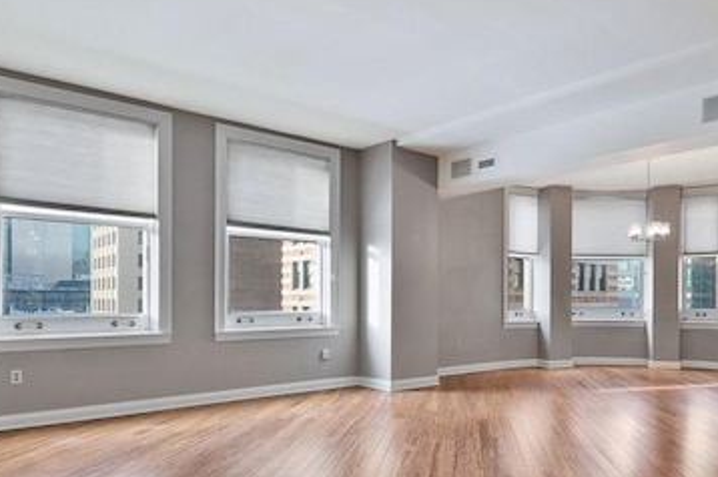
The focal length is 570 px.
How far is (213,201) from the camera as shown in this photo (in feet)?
20.4

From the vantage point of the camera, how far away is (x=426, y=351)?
707cm

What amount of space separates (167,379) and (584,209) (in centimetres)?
700

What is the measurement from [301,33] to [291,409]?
3.45m

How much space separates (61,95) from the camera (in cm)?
547

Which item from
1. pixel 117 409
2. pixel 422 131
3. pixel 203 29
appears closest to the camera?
pixel 203 29

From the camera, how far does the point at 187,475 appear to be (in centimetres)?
356

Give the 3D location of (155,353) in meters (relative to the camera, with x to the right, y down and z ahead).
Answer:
(-1.93, 1.15, 5.71)

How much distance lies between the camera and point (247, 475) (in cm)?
352

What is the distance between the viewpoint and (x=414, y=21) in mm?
3909

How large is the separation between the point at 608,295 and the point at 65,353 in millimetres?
7900

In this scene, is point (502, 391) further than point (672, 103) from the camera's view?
Yes

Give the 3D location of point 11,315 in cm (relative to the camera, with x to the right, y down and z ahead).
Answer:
(-284, 68, 510)

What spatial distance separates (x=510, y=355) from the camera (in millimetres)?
8711

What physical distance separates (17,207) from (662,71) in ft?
17.5

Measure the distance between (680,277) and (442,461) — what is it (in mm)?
6910

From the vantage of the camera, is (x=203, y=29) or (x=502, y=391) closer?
(x=203, y=29)

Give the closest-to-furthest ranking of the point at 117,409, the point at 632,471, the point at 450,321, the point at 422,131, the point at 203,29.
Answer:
the point at 632,471 → the point at 203,29 → the point at 117,409 → the point at 422,131 → the point at 450,321

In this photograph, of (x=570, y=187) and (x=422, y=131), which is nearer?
(x=422, y=131)

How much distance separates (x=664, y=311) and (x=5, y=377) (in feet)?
28.4

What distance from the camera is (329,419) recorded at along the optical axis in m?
5.14

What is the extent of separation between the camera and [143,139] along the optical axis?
591cm

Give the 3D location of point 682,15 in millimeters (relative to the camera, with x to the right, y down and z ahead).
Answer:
(2062, -1407, 3508)
